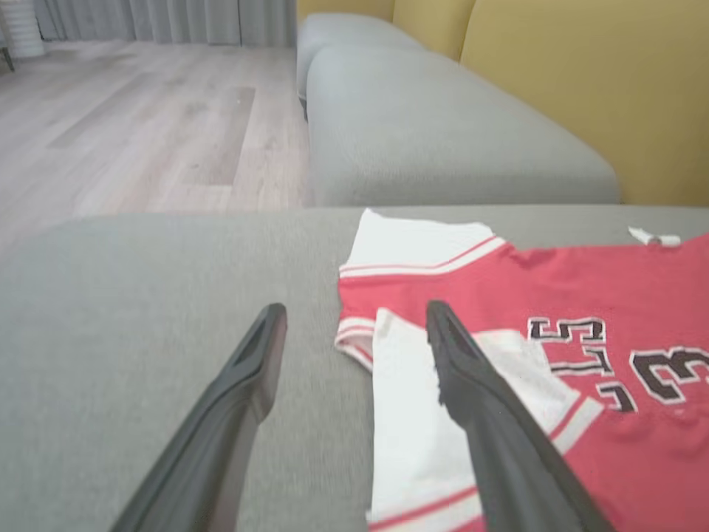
(1) the depth at the yellow backrest located at column 620, row 95? Answer in a sentence.
Solution: The camera sees the yellow backrest located at column 620, row 95 at a depth of 742 mm.
(2) the depth at point column 32, row 423? Answer in a sentence.
Solution: The camera sees point column 32, row 423 at a depth of 203 mm.
(3) the depth at point column 357, row 141? Answer in a sentence.
Solution: The camera sees point column 357, row 141 at a depth of 672 mm.
(4) the depth at point column 581, row 74? Answer in a sentence.
Solution: The camera sees point column 581, row 74 at a depth of 848 mm.
